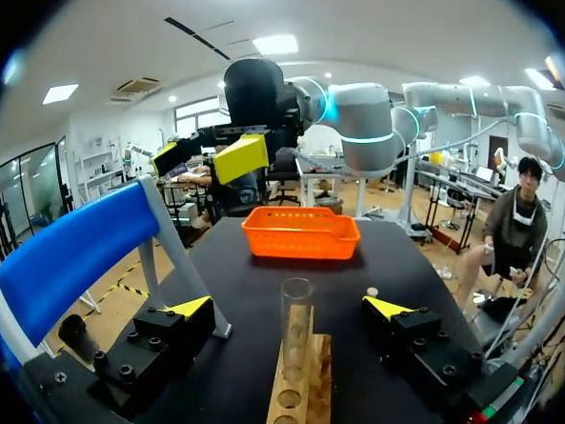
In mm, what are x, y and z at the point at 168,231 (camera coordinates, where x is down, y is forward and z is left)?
(22, 228, 146)

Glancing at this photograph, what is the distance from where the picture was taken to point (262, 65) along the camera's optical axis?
0.178m

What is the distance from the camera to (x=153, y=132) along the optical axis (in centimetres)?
465.2

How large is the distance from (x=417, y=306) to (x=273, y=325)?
291mm

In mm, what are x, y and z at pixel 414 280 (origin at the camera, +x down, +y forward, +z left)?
(157, 384, -314)

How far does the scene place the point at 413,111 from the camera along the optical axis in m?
0.390

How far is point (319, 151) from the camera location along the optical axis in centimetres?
370.8

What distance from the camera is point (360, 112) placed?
0.277 m

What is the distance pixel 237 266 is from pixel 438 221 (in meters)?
3.235

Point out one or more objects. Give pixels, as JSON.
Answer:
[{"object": "clear glass test tube", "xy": [295, 323]}]

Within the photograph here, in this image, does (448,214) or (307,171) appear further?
(448,214)

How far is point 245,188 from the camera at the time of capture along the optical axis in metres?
1.604

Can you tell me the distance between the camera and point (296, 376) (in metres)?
0.148

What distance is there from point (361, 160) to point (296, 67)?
13.134ft

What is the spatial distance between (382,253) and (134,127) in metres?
5.807

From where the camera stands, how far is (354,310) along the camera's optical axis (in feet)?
1.093

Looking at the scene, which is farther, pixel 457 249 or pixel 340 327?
pixel 457 249

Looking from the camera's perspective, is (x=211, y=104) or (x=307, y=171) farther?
(x=211, y=104)
